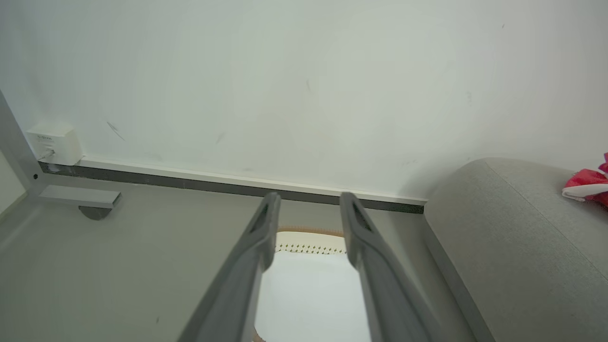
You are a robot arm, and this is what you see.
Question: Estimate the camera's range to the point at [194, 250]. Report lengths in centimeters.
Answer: 57.2cm

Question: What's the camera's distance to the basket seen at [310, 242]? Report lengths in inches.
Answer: 20.6in

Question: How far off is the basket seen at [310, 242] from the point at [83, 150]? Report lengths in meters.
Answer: 0.669m

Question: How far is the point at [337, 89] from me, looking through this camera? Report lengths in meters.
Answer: 0.576m

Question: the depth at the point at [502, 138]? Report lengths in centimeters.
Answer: 70.2cm

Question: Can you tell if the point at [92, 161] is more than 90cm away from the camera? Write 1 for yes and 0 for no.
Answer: 0

